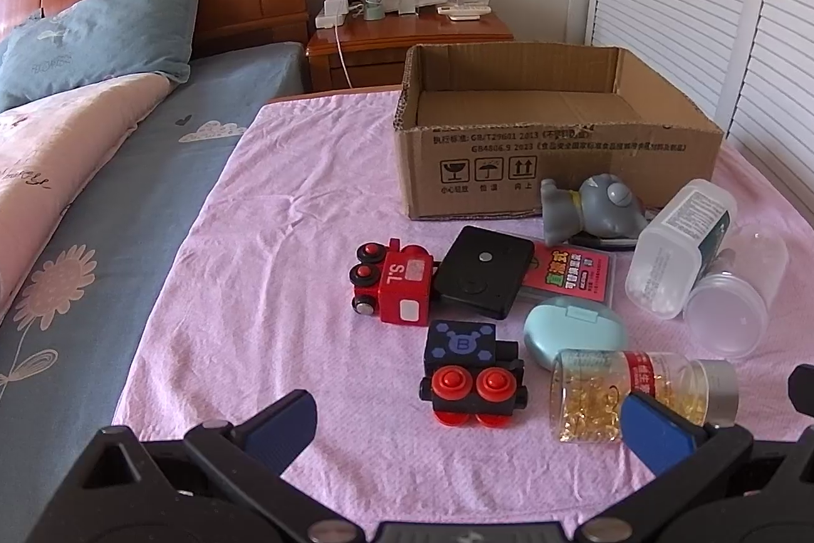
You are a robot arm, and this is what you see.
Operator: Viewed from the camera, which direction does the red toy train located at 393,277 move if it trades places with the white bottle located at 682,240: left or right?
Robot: right
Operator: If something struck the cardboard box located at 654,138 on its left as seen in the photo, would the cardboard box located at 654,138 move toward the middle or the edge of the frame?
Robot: the edge
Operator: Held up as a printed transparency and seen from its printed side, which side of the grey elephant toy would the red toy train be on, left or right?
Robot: left
